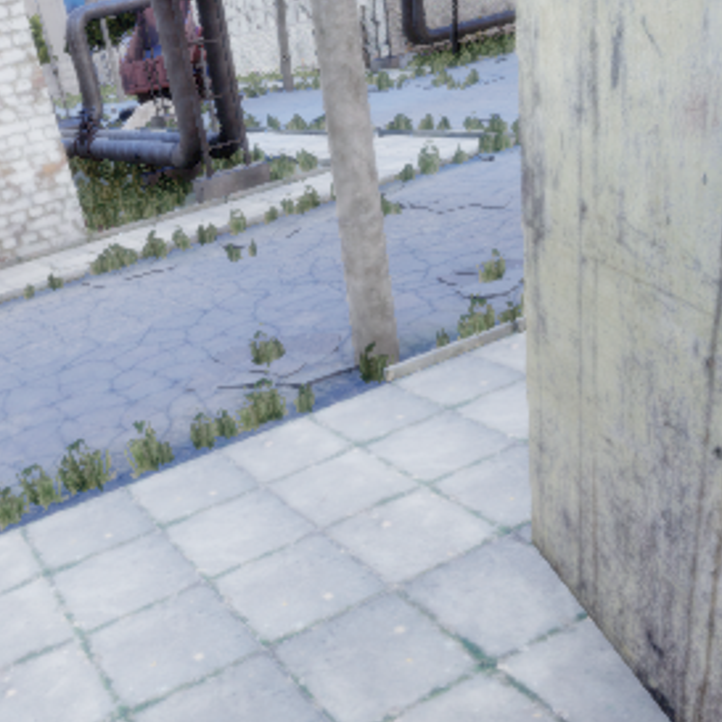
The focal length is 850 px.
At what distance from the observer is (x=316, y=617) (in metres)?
5.48

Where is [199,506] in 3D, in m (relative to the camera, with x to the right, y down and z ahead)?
(-1.41, 1.28, 7.11)

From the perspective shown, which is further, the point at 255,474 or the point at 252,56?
the point at 252,56

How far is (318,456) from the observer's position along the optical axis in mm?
7712

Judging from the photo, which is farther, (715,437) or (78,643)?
(78,643)

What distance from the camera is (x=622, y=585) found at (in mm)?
4516

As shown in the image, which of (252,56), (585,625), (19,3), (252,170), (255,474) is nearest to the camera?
(585,625)

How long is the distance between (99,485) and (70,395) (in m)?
2.88

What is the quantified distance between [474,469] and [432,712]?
2.80 metres

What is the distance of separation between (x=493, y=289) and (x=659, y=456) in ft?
24.2

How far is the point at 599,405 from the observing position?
4.47 metres

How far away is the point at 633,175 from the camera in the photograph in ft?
12.6

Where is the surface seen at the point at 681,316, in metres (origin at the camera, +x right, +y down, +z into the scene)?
(1.23, -0.13, 3.62)

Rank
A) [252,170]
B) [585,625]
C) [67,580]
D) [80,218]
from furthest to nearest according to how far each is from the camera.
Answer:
[252,170] → [80,218] → [67,580] → [585,625]

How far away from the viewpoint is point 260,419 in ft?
27.7

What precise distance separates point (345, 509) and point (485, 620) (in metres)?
1.80

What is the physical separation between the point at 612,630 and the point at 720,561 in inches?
53.2

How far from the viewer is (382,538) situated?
6304 millimetres

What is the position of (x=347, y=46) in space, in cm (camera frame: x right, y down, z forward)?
(-19, -275, 842)

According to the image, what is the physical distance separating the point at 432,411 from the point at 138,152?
691 inches

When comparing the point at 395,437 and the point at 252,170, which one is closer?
the point at 395,437

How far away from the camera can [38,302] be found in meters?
14.7

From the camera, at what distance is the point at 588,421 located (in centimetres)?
462
